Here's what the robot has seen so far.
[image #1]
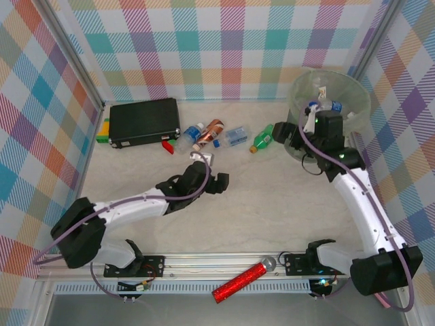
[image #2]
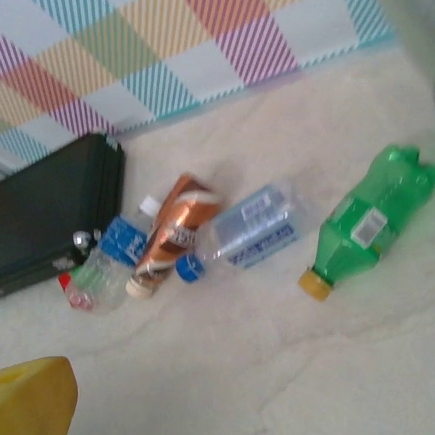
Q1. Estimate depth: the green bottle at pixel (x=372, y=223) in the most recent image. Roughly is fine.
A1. 13 in

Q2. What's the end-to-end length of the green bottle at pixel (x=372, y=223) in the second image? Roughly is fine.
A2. 6 in

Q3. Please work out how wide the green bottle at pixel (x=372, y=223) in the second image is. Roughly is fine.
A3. 2 in

